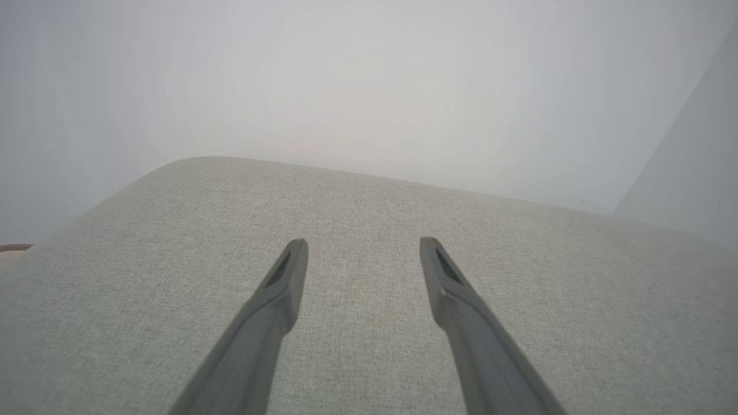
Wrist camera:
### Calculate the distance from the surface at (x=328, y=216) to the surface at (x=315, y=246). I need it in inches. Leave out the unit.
2.4

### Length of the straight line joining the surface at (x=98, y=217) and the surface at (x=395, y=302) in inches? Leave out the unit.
13.4

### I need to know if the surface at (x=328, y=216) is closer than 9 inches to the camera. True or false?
False

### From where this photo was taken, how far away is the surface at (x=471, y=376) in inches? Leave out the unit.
2.4

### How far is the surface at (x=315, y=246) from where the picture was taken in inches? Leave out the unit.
11.7

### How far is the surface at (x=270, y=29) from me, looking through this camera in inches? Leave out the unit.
21.6

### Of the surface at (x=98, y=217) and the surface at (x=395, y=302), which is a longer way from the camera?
surface at (x=98, y=217)

